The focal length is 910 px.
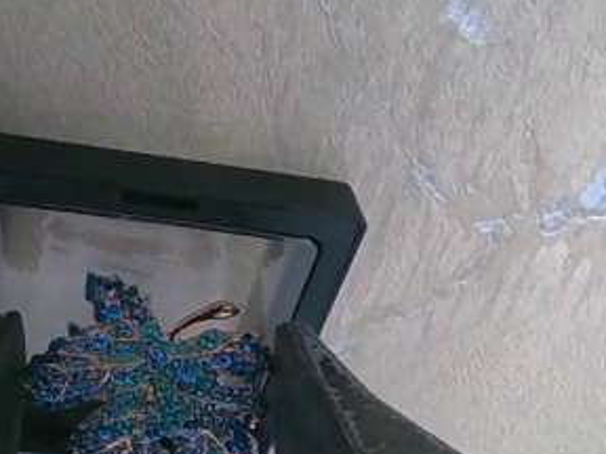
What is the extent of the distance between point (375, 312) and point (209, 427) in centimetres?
5.1

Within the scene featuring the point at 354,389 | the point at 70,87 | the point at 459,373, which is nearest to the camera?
the point at 354,389

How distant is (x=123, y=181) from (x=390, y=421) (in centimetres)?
6.4

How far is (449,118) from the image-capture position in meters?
0.154

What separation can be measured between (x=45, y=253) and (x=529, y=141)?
8.6cm

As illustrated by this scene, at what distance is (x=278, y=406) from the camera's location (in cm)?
13.7

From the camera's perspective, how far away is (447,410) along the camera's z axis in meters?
0.208

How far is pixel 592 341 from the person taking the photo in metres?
0.197

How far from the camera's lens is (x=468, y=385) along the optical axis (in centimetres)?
20.2

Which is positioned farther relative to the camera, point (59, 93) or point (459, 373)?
point (459, 373)

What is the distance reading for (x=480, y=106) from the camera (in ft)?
0.502

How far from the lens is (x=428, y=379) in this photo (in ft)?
0.653

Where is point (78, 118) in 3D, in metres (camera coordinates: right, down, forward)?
(-0.036, -0.017, 0.143)

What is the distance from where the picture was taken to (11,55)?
0.134 metres

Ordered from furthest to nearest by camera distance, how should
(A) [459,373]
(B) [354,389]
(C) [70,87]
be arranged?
(A) [459,373]
(C) [70,87]
(B) [354,389]

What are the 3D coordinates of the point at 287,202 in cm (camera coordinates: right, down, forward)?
(-0.3, -0.4, 15.2)

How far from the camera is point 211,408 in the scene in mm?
145

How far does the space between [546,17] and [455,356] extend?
0.258 ft

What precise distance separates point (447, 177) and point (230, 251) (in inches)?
1.57

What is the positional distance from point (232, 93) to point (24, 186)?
0.036 meters

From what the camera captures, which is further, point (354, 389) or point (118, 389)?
point (118, 389)

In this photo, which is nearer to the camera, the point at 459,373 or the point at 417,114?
the point at 417,114

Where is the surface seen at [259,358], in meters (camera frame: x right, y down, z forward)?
(-0.007, 0.021, 0.149)
